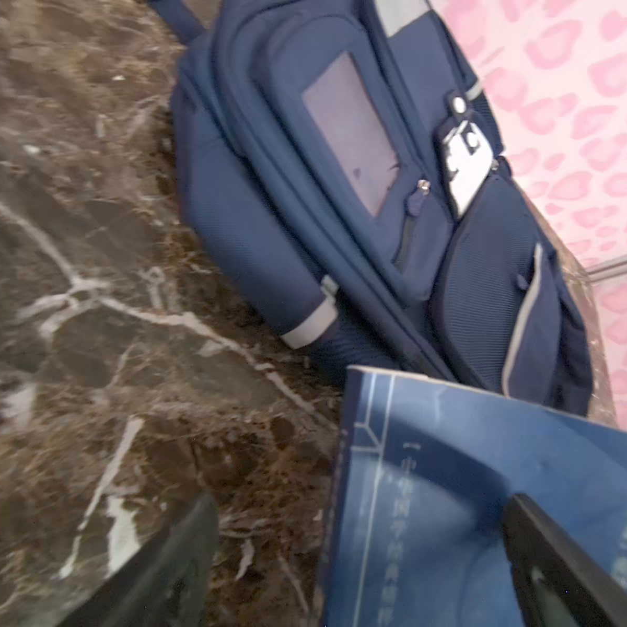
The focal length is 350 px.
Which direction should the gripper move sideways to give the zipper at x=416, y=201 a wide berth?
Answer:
left
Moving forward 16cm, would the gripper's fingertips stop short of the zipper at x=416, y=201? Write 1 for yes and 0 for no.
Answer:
1
